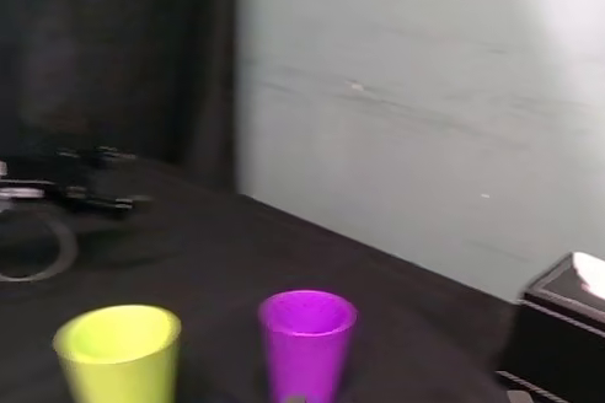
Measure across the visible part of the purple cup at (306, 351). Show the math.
Physical size: about 5.9 cm
Edge pixels: (265, 344), (345, 359)
Size in the image = sqrt((345 - 265)^2 + (359 - 344)^2) = 81 px
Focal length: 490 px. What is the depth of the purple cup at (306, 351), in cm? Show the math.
Depth = focal length * physical size / size in the image = 490 * 5.9 / 81 = 35.7 cm
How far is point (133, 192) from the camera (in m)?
0.775
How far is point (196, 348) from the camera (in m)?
0.429
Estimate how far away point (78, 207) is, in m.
0.469
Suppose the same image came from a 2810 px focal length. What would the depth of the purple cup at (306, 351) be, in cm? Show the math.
Depth = focal length * physical size / size in the image = 2810 * 5.9 / 81 = 204.7 cm
